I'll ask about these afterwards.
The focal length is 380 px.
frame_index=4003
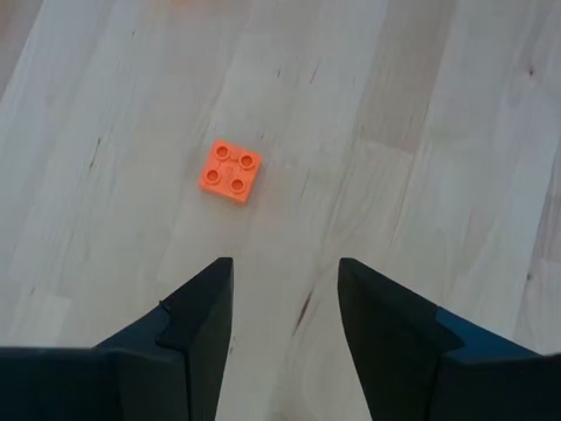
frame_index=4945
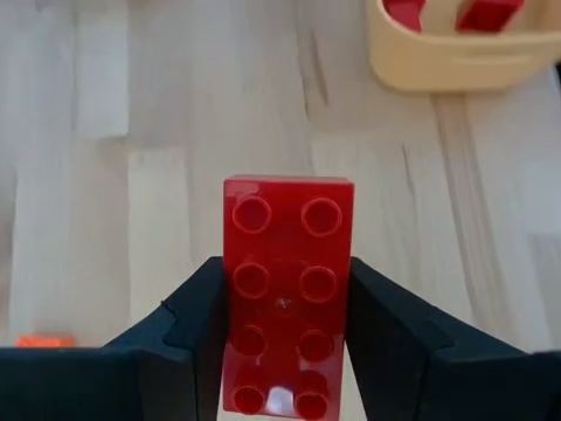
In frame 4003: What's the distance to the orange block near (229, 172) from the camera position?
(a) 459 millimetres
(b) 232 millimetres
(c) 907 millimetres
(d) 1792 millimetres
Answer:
b
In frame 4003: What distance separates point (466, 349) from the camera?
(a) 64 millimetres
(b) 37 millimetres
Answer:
a
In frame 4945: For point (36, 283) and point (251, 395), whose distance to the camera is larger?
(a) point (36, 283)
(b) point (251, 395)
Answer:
a
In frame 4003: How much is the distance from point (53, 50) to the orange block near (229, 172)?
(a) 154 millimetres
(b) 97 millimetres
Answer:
a
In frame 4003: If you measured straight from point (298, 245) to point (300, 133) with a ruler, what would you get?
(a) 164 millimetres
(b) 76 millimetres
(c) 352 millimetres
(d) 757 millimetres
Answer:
b
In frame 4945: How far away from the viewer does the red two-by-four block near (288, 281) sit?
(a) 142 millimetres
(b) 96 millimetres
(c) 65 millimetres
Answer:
b
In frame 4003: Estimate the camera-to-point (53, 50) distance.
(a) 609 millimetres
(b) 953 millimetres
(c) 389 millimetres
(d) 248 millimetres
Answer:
d
